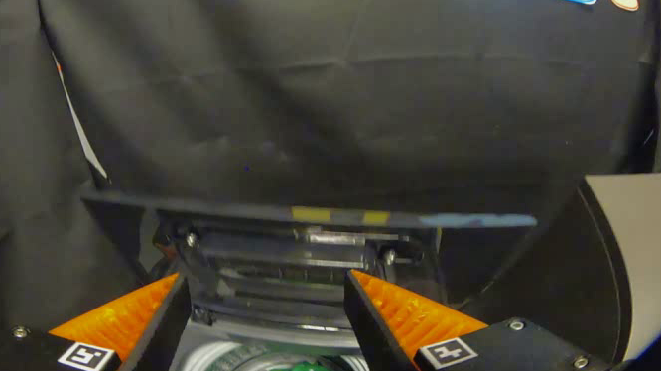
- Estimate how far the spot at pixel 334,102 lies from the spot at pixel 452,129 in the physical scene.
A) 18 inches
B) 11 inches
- B
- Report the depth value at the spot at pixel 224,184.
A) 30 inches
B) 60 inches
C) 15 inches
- A
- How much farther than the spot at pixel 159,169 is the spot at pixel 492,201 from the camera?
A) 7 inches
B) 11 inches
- A
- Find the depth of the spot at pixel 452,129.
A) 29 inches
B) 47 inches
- A
